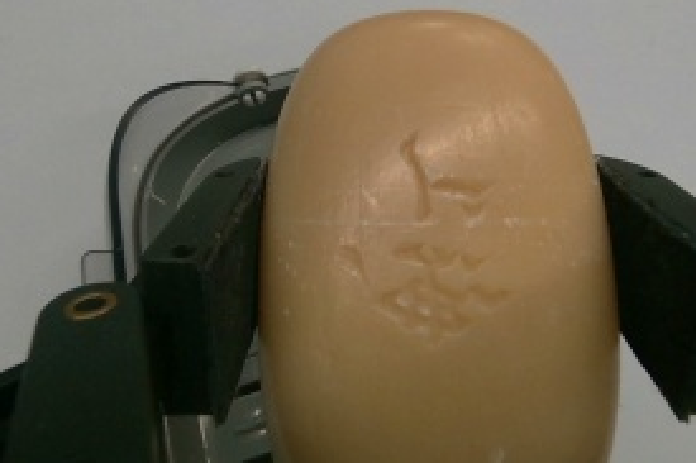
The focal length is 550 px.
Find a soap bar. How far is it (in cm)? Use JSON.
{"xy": [439, 322], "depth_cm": 7.4}
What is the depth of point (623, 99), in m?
0.232
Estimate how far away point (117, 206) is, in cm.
12.5
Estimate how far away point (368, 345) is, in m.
0.074
